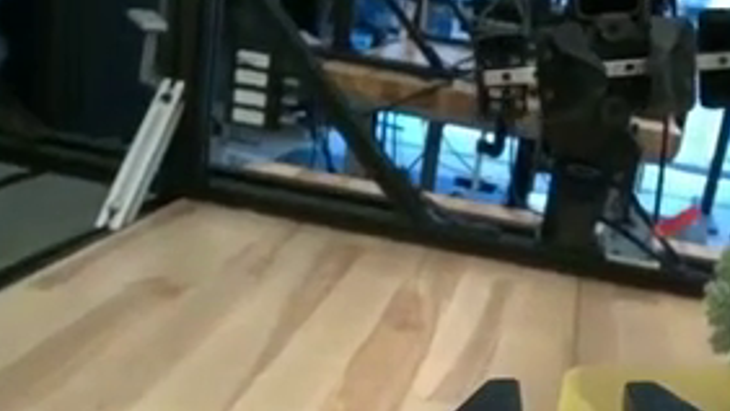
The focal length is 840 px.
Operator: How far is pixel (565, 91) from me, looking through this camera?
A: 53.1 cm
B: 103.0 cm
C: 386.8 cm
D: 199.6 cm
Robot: A
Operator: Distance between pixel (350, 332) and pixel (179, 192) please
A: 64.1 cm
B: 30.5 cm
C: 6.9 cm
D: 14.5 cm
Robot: B
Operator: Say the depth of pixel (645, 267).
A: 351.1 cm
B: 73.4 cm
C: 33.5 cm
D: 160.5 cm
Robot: B
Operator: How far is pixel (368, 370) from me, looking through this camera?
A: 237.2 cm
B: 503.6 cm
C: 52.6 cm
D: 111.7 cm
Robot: C
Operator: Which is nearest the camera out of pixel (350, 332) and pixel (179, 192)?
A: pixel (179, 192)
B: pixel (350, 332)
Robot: B
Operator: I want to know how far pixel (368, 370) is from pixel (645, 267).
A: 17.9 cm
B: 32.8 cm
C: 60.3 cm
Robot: B
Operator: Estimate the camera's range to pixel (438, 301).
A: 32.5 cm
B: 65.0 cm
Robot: B
